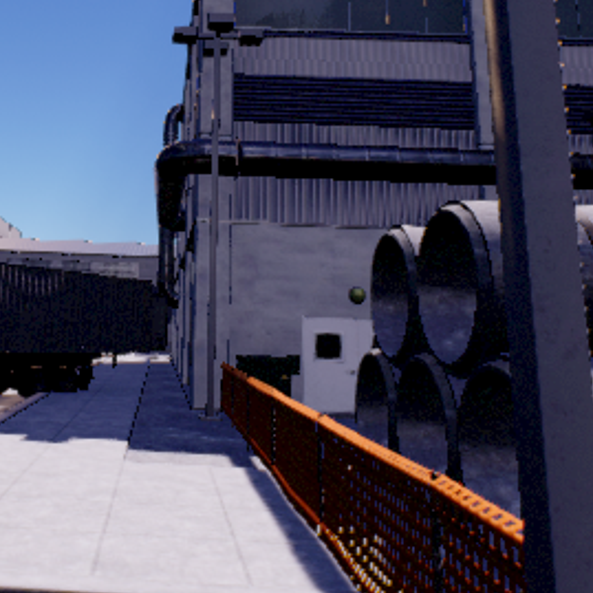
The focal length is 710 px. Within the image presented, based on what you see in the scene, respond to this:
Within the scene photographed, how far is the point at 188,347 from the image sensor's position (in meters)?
27.3

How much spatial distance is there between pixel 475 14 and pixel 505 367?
16840 millimetres

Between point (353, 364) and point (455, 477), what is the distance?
1153 cm

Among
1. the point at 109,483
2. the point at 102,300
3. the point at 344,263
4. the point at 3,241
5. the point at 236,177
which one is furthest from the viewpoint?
the point at 3,241

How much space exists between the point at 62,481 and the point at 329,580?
4055 mm

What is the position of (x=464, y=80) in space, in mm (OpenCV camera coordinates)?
(4865, -6475, 21647)

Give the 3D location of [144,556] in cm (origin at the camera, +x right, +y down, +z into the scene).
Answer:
(-136, 220, 650)

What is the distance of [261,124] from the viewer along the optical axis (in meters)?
20.4

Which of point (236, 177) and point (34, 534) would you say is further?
point (236, 177)

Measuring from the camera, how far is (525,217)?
2.61 metres

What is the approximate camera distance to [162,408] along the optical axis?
63.5 feet

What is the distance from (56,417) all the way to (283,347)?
7194 mm

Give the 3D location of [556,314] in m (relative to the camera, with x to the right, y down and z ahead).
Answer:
(0.82, 0.03, 2.61)

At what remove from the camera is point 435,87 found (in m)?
21.5

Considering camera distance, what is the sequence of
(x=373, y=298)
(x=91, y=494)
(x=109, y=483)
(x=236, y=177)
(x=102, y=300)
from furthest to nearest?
(x=102, y=300) > (x=236, y=177) > (x=373, y=298) > (x=109, y=483) > (x=91, y=494)

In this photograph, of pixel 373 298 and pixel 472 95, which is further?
pixel 472 95

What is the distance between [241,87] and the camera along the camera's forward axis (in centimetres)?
2038

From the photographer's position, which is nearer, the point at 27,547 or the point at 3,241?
the point at 27,547

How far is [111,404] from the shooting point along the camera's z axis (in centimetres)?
1813

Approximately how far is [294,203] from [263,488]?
11871 mm

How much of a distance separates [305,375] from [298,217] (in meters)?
4.33

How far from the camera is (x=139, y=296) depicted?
77.5 ft

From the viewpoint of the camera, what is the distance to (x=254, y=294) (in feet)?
66.2
